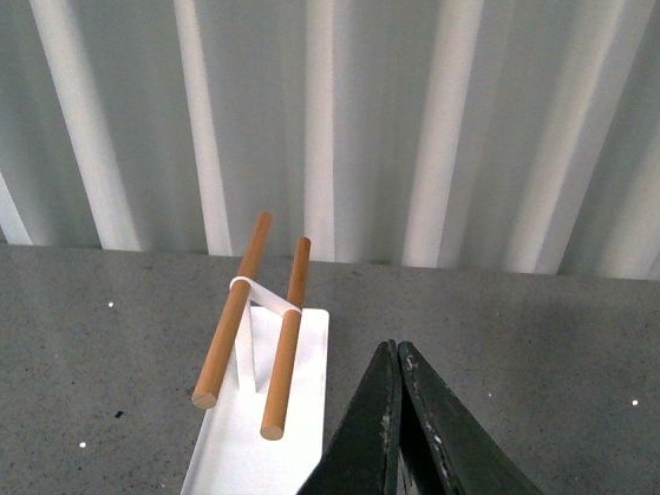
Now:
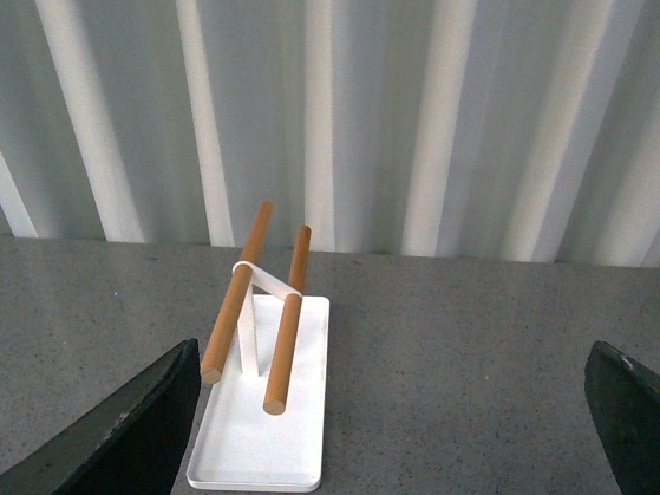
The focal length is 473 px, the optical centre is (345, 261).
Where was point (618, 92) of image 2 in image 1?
[624, 103]
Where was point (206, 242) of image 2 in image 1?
[203, 251]
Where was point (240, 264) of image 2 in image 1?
[237, 279]
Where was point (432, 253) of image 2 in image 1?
[434, 264]
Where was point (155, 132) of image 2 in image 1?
[152, 139]
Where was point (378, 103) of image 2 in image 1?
[380, 111]
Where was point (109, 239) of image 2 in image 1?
[104, 247]
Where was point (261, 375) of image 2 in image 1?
[259, 391]
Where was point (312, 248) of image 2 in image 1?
[311, 259]
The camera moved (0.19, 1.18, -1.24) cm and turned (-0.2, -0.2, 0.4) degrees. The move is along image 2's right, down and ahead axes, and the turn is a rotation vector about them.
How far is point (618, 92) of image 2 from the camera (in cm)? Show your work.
Match in image 1: (624, 103)
Lens distortion: small
With the camera's turn undone = (624, 103) rotated by (0.2, 0.2, -0.4) degrees = (625, 99)
Disparity in x = 625 - 618 = 7 px, too small to triangulate
Depth ~ 58.4 cm
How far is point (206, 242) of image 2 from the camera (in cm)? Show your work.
Match in image 1: (203, 251)
Lens distortion: small
With the camera's turn undone = (203, 251) rotated by (0.2, 0.2, -0.4) degrees = (205, 250)
Disparity in y = 250 - 242 = 8 px, too small to triangulate
Depth ~ 73.0 cm
